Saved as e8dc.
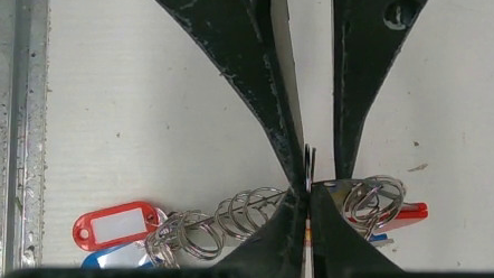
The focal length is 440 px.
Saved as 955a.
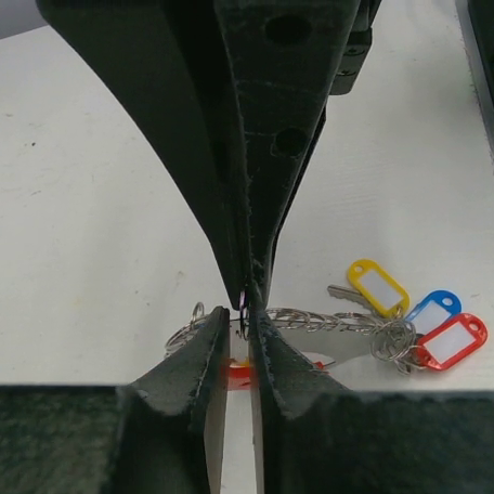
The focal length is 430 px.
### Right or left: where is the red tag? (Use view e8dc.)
left

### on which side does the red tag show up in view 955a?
right

